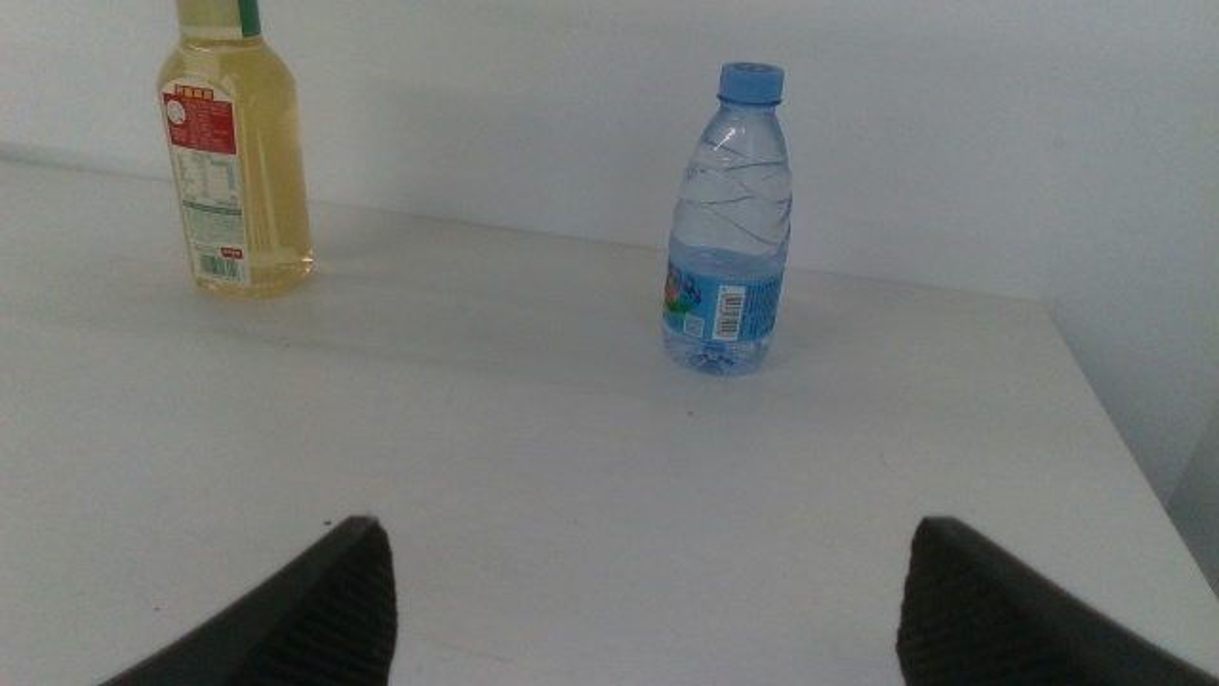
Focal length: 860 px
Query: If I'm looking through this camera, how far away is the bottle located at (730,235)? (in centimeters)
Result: Around 45.4 cm.
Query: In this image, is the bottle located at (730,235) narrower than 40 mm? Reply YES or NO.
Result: NO.
